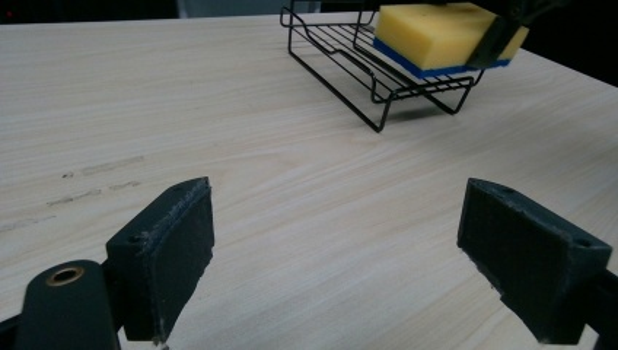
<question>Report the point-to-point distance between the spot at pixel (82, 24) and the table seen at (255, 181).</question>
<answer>~14.5 inches</answer>
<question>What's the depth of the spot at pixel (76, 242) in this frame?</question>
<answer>~7.1 inches</answer>
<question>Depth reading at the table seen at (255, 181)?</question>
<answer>~9.2 inches</answer>
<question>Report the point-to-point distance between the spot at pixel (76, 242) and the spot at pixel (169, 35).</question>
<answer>~12.8 inches</answer>
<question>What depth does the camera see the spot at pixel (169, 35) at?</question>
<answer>~16.2 inches</answer>
